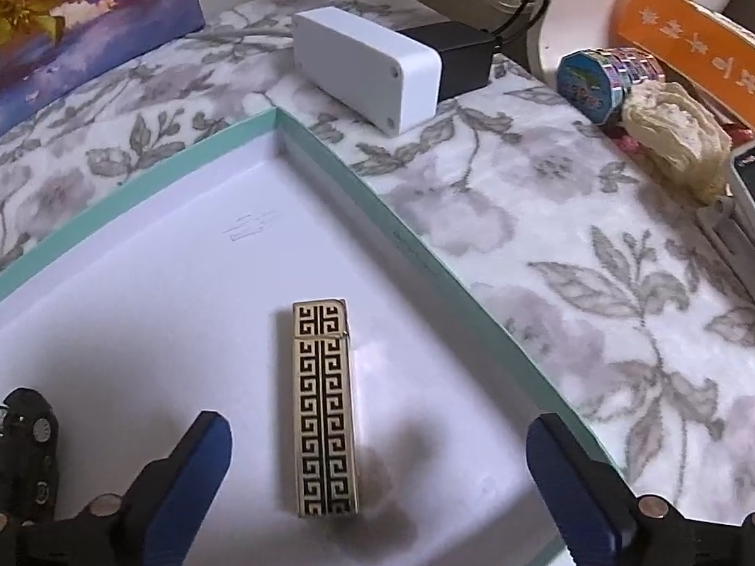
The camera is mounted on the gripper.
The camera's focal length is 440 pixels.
is the gold-patterned lighter located at [325, 486] over 8.5 mm wide Answer: yep
Estimate the camera's range to the gold-patterned lighter located at [325, 486]. Give it in millimeters. Digits only. Answer: 132
